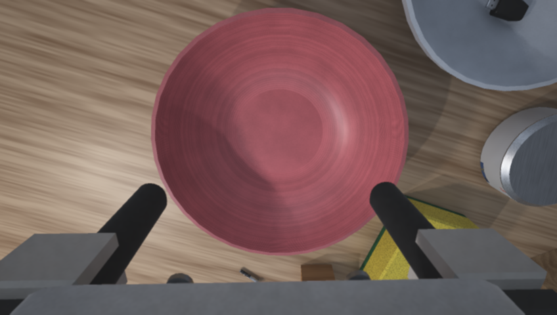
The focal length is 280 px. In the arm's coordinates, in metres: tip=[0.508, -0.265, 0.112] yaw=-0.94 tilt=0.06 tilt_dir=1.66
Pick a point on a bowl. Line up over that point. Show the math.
Bowl: pixel (278, 130)
Spot straight below the gripper: (277, 119)
Error right in the picture ≈ 0.001 m
Error up in the picture ≈ -0.011 m
Picture right, in the arm's axes = (cos(yaw), sin(yaw)) = (cos(-0.94), sin(-0.94)) = (0.590, -0.808)
Picture up, in the arm's axes = (-sin(yaw), cos(yaw)) = (0.808, 0.590)
Move = error right × picture right + error up × picture up = 0.001 × (0.590, -0.808) + (-0.011) × (0.808, 0.590) = (-0.008, -0.007) m
New position = tip + move = (0.508, -0.265) + (-0.008, -0.007) = (0.500, -0.272) m
Length of the move = √((-0.008)² + (-0.007)²) = 0.011 m
Lined up before moving (within 0.02 m)? 0.011 < 0.02, so yes
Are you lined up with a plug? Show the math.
Plug: pixel (508, 9)
Spot straight below the gripper: (277, 119)
Error right in the picture ≈ 0.176 m
Error up in the picture ≈ 0.090 m
Picture right, in the arm's axes = (cos(yaw), sin(yaw)) = (cos(-0.94), sin(-0.94)) = (0.590, -0.808)
Picture up, in the arm's axes = (-sin(yaw), cos(yaw)) = (0.808, 0.590)
Move = error right × picture right + error up × picture up = 0.176 × (0.590, -0.808) + 0.090 × (0.808, 0.590) = (0.177, -0.089) m
New position = tip + move = (0.508, -0.265) + (0.177, -0.089) = (0.685, -0.354) m
Length of the move = √(0.177² + (-0.089)²) = 0.198 m
Lined up (within 0.02 m)? 0.198 ≥ 0.02, so no
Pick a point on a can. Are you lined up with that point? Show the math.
Can: pixel (523, 157)
Spot straight below the gripper: (277, 119)
Error right in the picture ≈ 0.204 m
Error up in the picture ≈ -0.023 m
Picture right, in the arm's axes = (cos(yaw), sin(yaw)) = (cos(-0.94), sin(-0.94)) = (0.590, -0.808)
Picture up, in the arm's axes = (-sin(yaw), cos(yaw)) = (0.808, 0.590)
Move = error right × picture right + error up × picture up = 0.204 × (0.590, -0.808) + (-0.023) × (0.808, 0.590) = (0.102, -0.178) m
New position = tip + move = (0.508, -0.265) + (0.102, -0.178) = (0.610, -0.443) m
Length of the move = √(0.102² + (-0.178)²) = 0.205 m
Lined up (within 0.02 m)? 0.205 ≥ 0.02, so no
